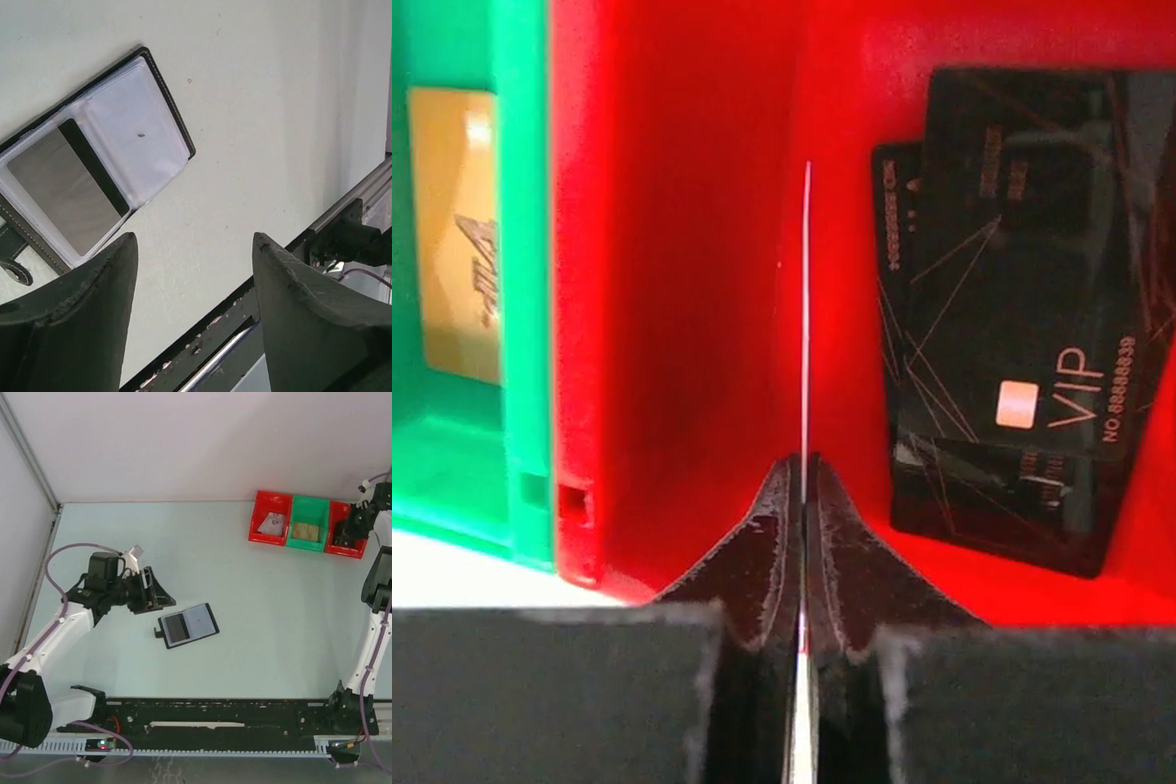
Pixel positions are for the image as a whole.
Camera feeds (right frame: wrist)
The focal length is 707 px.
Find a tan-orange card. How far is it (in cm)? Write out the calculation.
Position in the image: (456, 237)
Edge pixels: (450, 89), (463, 374)
Apparent size = √((463 - 450)² + (374 - 89)²) = 285 px
True size ≈ 8.4 cm
Depth = focal length × true size / apparent size = 707 × 8.4 / 285 = 20.8 cm
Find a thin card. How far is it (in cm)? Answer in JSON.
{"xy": [807, 310], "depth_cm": 18.2}
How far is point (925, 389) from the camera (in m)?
0.17
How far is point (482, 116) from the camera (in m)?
0.20
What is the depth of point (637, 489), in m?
0.14
